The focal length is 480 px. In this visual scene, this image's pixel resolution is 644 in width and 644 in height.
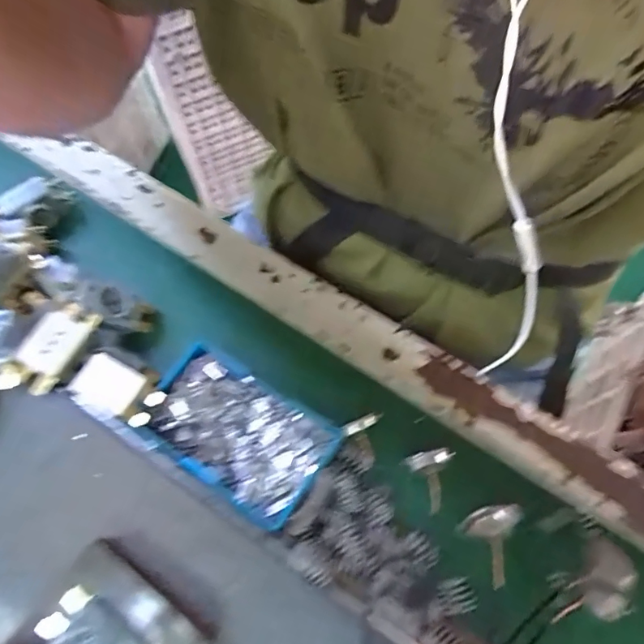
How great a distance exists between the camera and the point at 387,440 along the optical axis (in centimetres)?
30.7

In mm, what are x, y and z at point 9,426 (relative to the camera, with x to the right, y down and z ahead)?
(-188, 64, 277)

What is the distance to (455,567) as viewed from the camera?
0.268 metres

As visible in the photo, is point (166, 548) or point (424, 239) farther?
point (424, 239)

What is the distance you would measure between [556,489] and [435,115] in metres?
0.229

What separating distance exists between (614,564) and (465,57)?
24.1cm

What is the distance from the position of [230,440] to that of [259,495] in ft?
0.137

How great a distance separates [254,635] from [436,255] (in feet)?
0.870

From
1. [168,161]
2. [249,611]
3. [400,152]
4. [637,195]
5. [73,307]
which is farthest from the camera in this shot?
[168,161]

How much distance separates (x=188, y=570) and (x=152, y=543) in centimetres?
2.7

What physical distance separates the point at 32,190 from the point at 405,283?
286 mm

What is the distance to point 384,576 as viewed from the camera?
26.0 cm

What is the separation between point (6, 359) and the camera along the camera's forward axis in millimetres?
283

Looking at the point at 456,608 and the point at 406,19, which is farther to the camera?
the point at 456,608

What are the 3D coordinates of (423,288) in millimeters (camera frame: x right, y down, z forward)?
(73, -21, 350)

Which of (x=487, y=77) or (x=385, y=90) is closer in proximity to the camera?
(x=487, y=77)

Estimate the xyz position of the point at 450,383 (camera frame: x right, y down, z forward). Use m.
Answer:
(0.087, 0.043, 0.320)

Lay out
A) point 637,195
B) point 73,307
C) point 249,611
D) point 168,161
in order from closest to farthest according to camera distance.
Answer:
point 637,195, point 249,611, point 73,307, point 168,161

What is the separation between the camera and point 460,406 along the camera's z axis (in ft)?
1.028

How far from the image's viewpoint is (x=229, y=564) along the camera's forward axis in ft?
0.834

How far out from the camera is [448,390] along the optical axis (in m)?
0.318

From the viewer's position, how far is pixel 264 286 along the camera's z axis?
357 mm

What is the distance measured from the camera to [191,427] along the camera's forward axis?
0.300 m
